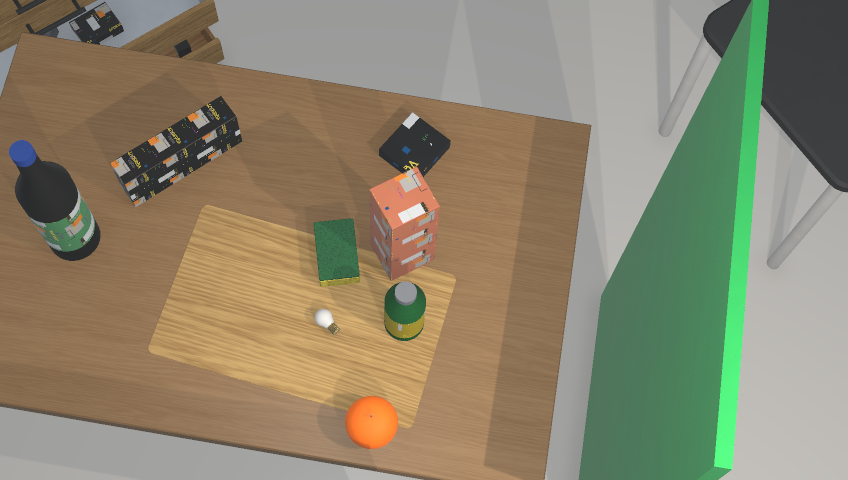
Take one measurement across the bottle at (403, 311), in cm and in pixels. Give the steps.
Physical size ~ 5.5 cm
Endpoints: (384, 311), (424, 311)
Apparent size = 424 - 384 = 40 px
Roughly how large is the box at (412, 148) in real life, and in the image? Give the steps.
Physical size ~ 8.5 cm
Endpoints: (396, 168), (432, 127)
Apparent size = sqrt((432 - 396)**2 + (168 - 127)**2) = 55 px
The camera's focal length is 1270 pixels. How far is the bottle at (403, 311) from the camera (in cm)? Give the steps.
Distance from the camera = focal length * physical size / apparent size = 1270 * 5.5 / 40 = 174.6 cm
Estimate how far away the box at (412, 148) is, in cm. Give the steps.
Distance from the camera = focal length * physical size / apparent size = 1270 * 8.5 / 55 = 196.3 cm
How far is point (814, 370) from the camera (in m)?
2.67
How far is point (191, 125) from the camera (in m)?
1.86
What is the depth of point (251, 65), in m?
2.89
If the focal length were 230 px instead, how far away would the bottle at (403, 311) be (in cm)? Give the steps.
Distance from the camera = focal length * physical size / apparent size = 230 * 5.5 / 40 = 31.6 cm
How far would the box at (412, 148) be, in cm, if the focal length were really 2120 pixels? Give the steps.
Distance from the camera = focal length * physical size / apparent size = 2120 * 8.5 / 55 = 327.6 cm
